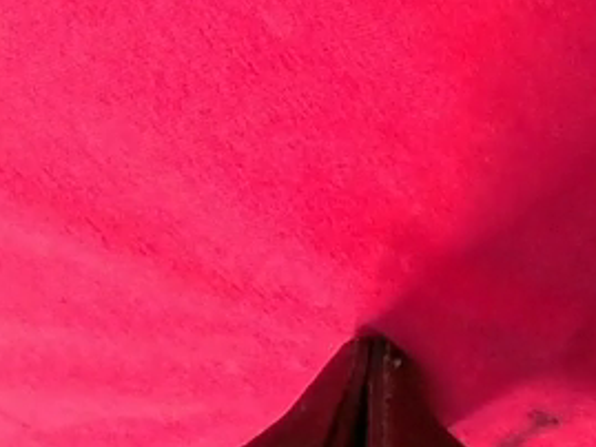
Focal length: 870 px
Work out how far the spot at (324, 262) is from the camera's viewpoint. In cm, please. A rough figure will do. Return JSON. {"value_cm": 14}
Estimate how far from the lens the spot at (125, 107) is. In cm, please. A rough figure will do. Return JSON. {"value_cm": 13}
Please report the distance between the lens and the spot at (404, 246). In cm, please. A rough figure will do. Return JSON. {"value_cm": 13}
